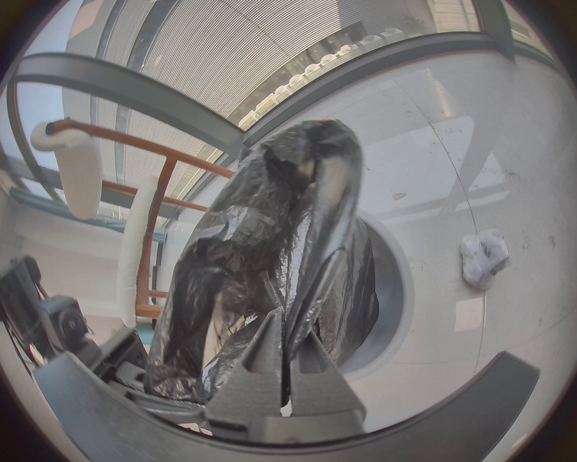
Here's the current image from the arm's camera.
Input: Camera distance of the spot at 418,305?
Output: 0.256 m
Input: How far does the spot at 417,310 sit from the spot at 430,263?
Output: 0.104 m
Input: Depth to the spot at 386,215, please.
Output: 0.337 m
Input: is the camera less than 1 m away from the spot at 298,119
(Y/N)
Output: Y
